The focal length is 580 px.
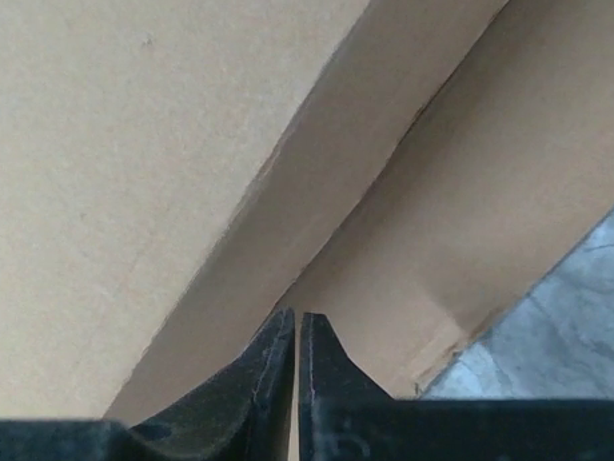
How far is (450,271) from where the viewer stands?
180mm

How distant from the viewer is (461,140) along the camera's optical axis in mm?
171

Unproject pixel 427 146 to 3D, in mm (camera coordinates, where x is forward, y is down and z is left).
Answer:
(177, -25, -37)

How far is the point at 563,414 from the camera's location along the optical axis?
33 millimetres

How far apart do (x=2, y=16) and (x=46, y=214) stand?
5.6 centimetres

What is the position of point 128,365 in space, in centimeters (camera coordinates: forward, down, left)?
(16.1, 3.8, 4.9)

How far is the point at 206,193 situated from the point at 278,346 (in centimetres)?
4.5

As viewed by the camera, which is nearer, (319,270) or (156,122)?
(156,122)

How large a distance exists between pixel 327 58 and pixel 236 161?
31 millimetres

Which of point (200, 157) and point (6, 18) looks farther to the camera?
point (6, 18)

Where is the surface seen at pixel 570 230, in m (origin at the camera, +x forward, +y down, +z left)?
(0.161, 0.000, -0.074)

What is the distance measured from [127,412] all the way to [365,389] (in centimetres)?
11.0

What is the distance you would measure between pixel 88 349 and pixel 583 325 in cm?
14.3

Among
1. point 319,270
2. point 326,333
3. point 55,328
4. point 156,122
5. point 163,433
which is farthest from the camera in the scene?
point 319,270

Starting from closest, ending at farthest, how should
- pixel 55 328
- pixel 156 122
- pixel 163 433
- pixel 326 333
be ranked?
pixel 163 433
pixel 326 333
pixel 156 122
pixel 55 328

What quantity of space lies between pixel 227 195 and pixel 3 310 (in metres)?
0.096

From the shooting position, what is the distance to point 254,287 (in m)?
0.177

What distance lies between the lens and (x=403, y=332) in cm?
19.1

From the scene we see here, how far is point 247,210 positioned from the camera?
137 mm

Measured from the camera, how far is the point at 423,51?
144 millimetres

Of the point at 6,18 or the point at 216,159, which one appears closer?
the point at 216,159

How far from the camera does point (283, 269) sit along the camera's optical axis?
0.604ft

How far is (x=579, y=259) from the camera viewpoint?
161mm
